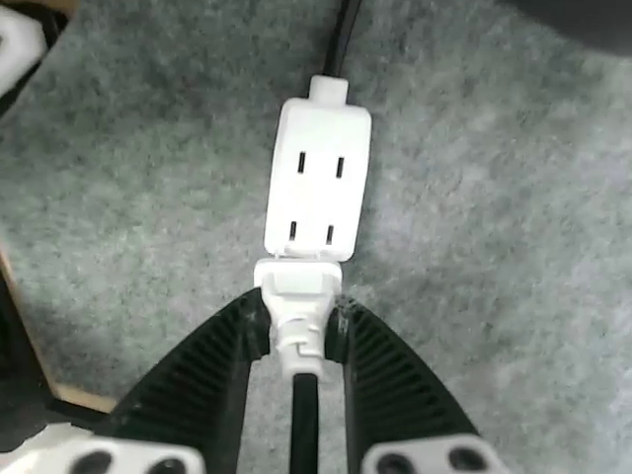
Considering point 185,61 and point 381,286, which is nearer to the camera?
point 185,61

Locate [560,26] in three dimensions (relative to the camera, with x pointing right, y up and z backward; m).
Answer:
(0.084, 0.070, -0.152)

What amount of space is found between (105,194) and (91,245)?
22mm

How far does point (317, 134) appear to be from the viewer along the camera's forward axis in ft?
0.463

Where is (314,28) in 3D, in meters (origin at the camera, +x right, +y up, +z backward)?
(0.001, 0.067, -0.148)

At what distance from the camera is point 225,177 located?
16.4 centimetres

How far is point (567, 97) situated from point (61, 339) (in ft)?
0.706

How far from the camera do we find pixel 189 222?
0.556 ft

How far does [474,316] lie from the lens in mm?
191

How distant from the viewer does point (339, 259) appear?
0.502 ft

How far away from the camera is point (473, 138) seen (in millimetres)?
164

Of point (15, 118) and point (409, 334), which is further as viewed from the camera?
point (409, 334)

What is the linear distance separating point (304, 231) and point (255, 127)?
4.2cm

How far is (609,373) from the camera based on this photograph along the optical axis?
0.206 m

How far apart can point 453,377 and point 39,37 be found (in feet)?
0.676

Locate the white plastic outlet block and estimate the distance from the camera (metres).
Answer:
[318, 183], 0.144 metres

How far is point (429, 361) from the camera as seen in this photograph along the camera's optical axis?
0.198m

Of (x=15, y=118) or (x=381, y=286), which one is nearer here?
(x=15, y=118)
